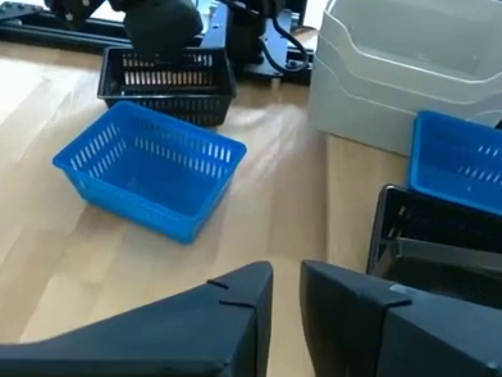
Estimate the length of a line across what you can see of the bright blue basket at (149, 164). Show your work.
Actual size: about 12.1 cm
Edges: (124, 216), (166, 115)
Size in the image = sqrt((166 - 124)^2 + (216 - 115)^2) = 109 px
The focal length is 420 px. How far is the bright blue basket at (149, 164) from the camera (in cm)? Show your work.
Depth = focal length * actual size / size in the image = 420 * 12.1 / 109 = 46.6 cm
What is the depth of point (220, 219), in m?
0.451
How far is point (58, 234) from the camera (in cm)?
41.6
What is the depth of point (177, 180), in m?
0.477
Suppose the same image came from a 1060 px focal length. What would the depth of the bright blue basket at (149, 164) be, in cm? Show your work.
Depth = focal length * actual size / size in the image = 1060 * 12.1 / 109 = 117.7 cm
